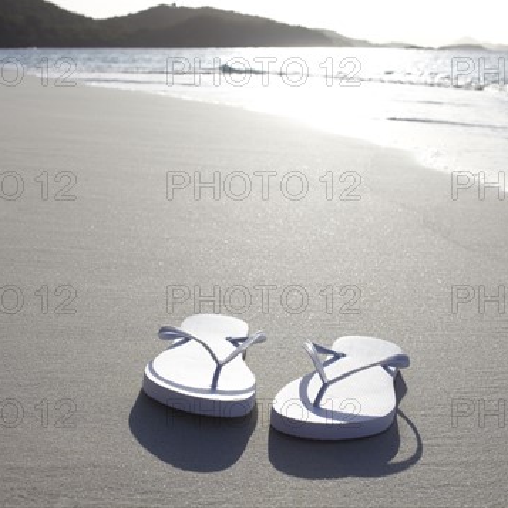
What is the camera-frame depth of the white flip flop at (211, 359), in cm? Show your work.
Edge pixels: (142, 378), (255, 378)
True size across the view ≈ 10.4 cm
Apparent size = 255 - 142 = 113 px
Focal length ≈ 750 px
Depth = focal length × true size / apparent size = 750 × 10.4 / 113 = 69.0 cm
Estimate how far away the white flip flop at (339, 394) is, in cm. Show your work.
Edge pixels: (271, 402), (398, 402)
True size across the view ≈ 11.2 cm
Apparent size = 398 - 271 = 127 px
Depth = focal length × true size / apparent size = 750 × 11.2 / 127 = 66.1 cm
